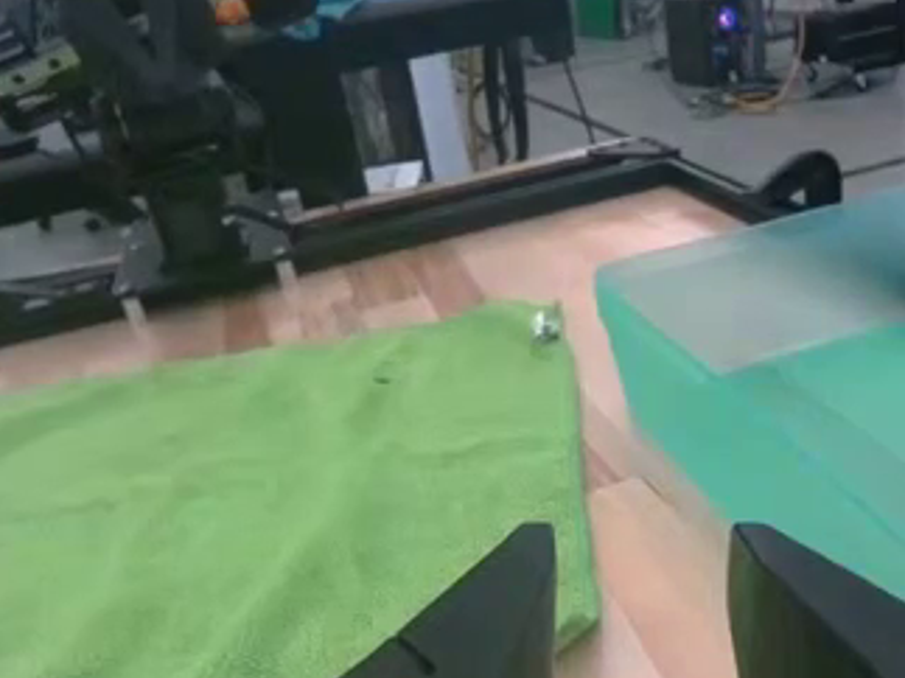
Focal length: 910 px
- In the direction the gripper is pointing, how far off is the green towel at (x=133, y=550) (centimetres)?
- 23.6 centimetres
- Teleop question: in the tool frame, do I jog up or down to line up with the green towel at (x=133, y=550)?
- down
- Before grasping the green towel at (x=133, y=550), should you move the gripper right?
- nope
